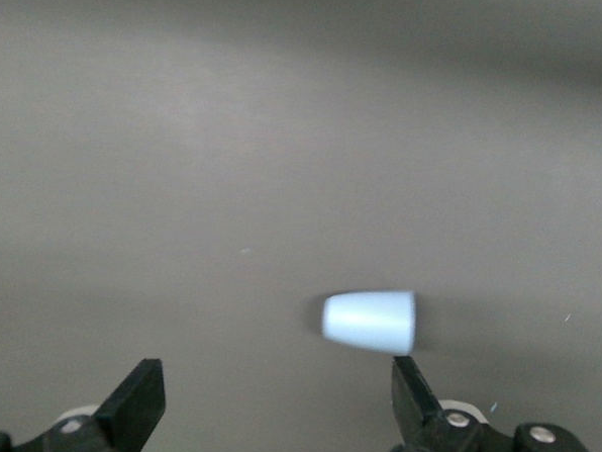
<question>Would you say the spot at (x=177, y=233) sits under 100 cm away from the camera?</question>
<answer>Yes.</answer>
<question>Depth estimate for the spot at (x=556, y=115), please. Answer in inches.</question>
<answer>19.6 in.</answer>
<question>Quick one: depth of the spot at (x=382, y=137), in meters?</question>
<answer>0.518 m.</answer>
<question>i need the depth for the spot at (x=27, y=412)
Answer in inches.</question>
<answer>24.0 in.</answer>
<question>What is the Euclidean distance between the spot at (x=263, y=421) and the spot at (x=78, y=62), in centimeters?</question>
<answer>57.5 cm.</answer>
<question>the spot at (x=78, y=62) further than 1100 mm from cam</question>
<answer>No.</answer>
